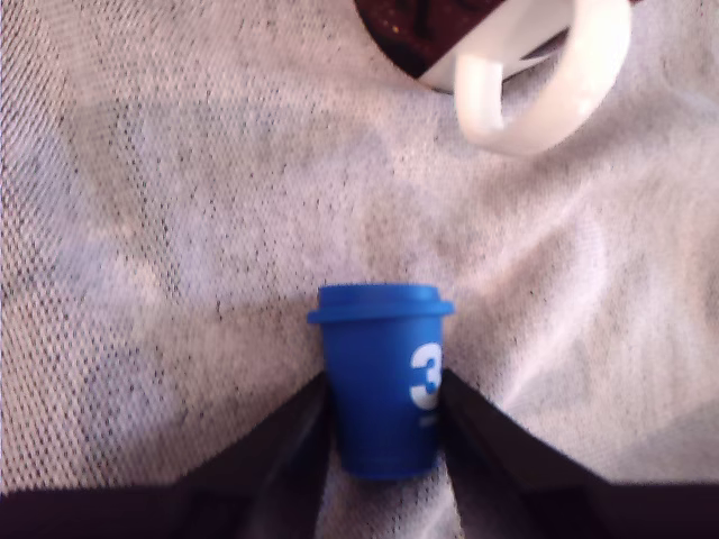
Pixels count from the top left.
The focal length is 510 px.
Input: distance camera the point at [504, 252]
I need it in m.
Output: About 0.160 m.
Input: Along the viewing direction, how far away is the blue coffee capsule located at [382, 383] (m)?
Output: About 0.113 m.
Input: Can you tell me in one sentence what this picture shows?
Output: A small blue cup-shaped object with a lid-like rim and a white number 3 sits between dark gripper fingers above a pale, wrinkled cloth, with part of a white-handled mug at the top.
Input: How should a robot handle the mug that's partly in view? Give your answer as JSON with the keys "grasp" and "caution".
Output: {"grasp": "take hold of the handle", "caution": "keep it level in case there is something inside"}
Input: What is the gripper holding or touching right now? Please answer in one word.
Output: Cup
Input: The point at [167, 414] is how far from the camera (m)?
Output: About 0.122 m.
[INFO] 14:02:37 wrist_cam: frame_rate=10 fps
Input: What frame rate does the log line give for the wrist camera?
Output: 10 fps
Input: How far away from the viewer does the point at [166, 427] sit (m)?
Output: About 0.121 m.
